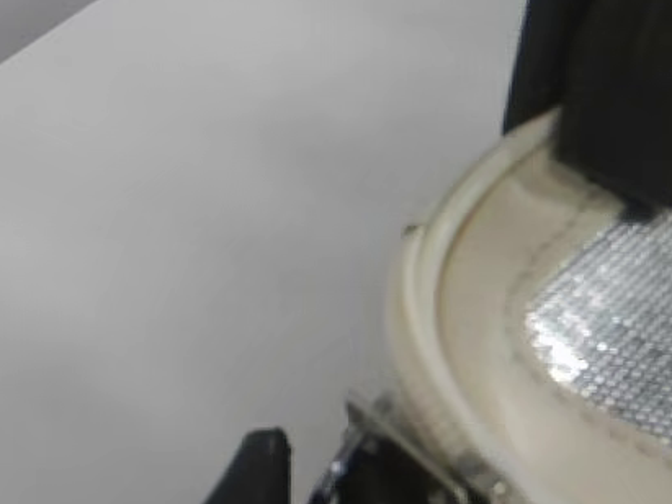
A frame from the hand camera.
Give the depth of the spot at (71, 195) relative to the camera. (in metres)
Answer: 0.260
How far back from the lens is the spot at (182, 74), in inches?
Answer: 11.6
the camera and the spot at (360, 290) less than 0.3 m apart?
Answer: yes
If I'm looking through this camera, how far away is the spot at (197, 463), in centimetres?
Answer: 21.0
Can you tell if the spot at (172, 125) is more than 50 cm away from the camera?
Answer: no
